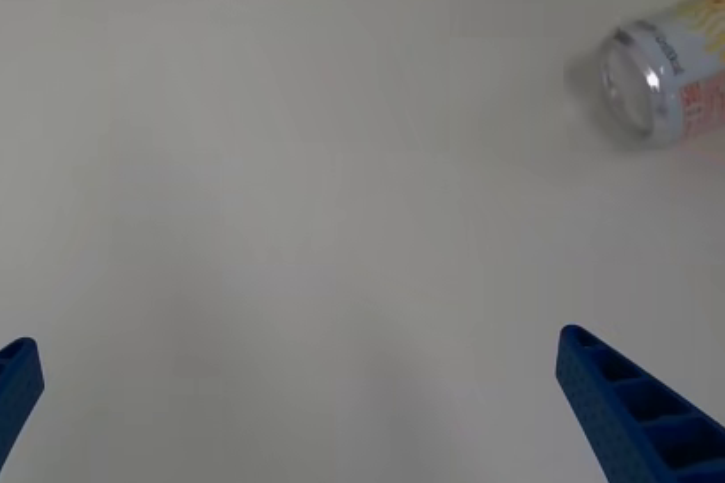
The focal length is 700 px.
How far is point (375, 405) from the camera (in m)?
0.294
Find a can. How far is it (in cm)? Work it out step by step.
Pixel: (674, 86)
Edge pixels: (657, 14), (692, 135)
Span in pixels = sqrt((692 - 657)^2 + (135 - 14)^2) = 126 px
True span: about 5.2 cm
Depth = focal length * true span / span in pixels = 700 * 5.2 / 126 = 28.9 cm
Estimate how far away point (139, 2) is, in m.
0.423
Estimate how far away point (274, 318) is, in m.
0.322
